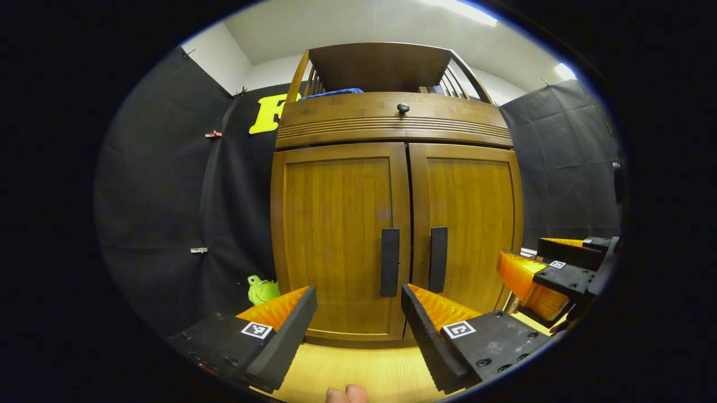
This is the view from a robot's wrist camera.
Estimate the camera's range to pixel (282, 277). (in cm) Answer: 34.1 cm
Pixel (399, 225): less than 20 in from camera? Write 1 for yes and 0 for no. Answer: 1
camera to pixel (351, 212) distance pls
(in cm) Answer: 34.4 cm
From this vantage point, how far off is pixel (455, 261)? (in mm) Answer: 308 mm
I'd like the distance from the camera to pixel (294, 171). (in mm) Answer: 353 mm
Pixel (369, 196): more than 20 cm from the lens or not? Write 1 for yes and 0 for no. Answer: 1
